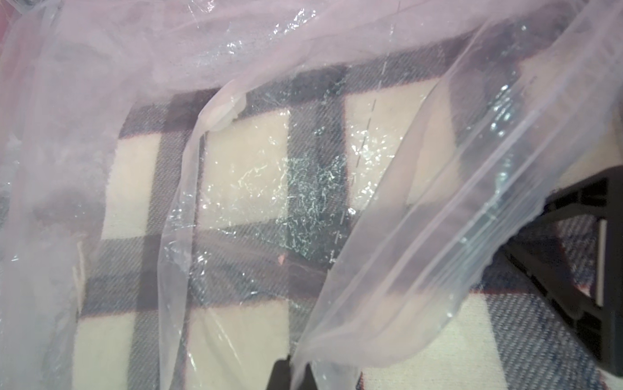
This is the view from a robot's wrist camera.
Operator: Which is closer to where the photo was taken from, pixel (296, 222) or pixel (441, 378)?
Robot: pixel (441, 378)
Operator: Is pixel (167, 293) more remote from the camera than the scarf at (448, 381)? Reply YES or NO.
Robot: YES
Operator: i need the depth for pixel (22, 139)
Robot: 32.4 centimeters
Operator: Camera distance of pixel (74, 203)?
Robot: 28.3 centimeters
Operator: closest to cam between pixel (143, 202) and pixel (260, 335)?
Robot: pixel (260, 335)
